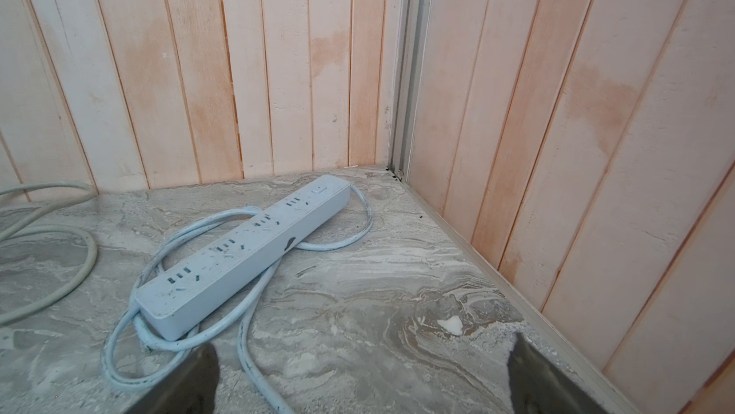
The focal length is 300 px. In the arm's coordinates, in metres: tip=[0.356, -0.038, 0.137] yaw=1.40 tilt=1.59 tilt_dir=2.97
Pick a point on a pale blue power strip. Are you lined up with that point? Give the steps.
Pale blue power strip: pixel (241, 250)
Going straight down, the gripper lands: below the image
Error right in the image ≈ -0.110 m
Error up in the image ≈ 0.154 m
Image right, in the arm's axes = (cos(yaw), sin(yaw)) = (cos(1.40), sin(1.40)) = (0.170, 0.985)
Image up, in the arm's axes = (-sin(yaw), cos(yaw)) = (-0.985, 0.170)
Move = error right × image right + error up × image up = -0.110 × (0.170, 0.985) + 0.154 × (-0.985, 0.170) = (-0.170, -0.082) m
Goal = tip + move = (0.356, -0.038) + (-0.170, -0.082) = (0.186, -0.120) m
Length of the move = √((-0.170)² + (-0.082)²) = 0.189 m
Lined up (within 0.02 m)? 0.189 ≥ 0.02, so no
